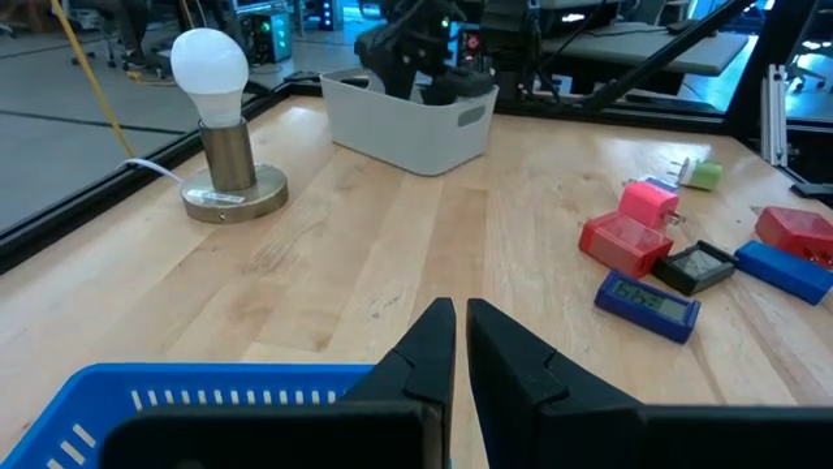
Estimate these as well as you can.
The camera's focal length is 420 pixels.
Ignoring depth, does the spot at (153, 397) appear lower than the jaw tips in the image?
Yep.
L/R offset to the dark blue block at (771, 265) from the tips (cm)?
The lateral move that lines the hand up with the dark blue block at (771, 265) is 27.8 cm right.
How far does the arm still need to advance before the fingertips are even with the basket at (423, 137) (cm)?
Counting only the direction the gripper points, the basket at (423, 137) is ahead of the jaw tips by 37.3 cm.
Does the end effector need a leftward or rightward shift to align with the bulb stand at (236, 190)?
With respect to the fingers, the bulb stand at (236, 190) is located on the left.
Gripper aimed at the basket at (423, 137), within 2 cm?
yep
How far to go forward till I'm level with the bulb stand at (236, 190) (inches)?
Looking down the gripper's axis, the fingertips are behind the bulb stand at (236, 190) by 11.6 in.
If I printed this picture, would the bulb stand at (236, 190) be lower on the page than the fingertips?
Nope.
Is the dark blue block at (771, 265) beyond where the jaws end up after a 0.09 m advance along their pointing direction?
yep
